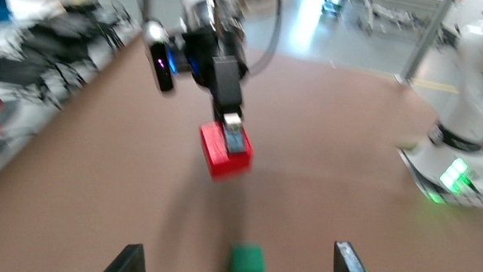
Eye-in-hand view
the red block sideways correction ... left 0.040 metres
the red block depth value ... 0.433 metres
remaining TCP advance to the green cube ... 0.313 metres
